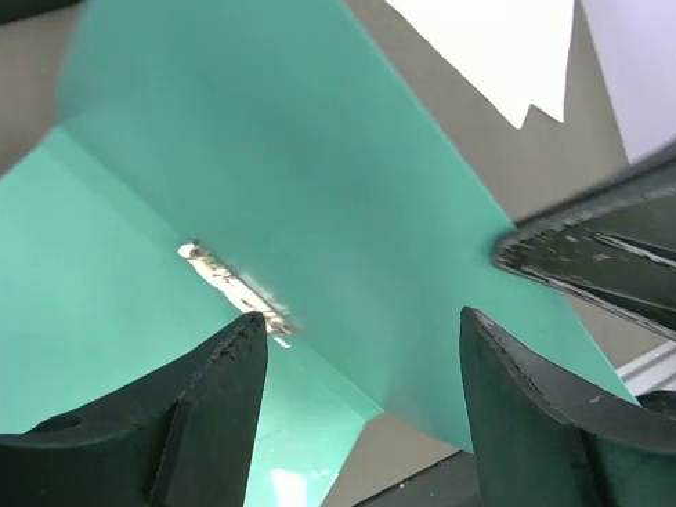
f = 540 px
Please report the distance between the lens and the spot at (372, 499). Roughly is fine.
17 in

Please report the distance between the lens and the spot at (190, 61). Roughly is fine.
9 in

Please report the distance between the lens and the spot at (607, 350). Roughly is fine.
25 in

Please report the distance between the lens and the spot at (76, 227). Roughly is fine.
14 in

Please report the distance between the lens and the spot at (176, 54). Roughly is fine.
9 in

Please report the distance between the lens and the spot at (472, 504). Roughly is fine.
19 in

